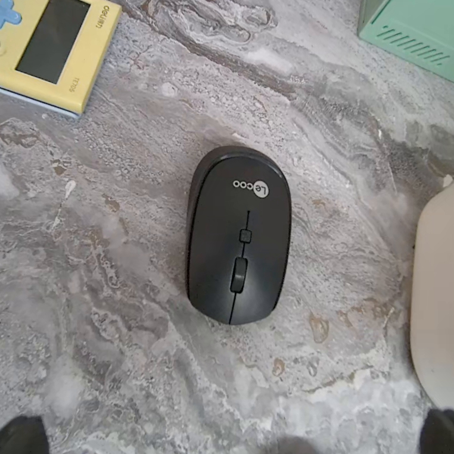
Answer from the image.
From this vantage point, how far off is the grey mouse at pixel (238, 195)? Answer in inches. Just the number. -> 8
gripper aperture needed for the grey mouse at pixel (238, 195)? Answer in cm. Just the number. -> 6
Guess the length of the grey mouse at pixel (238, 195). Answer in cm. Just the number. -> 9
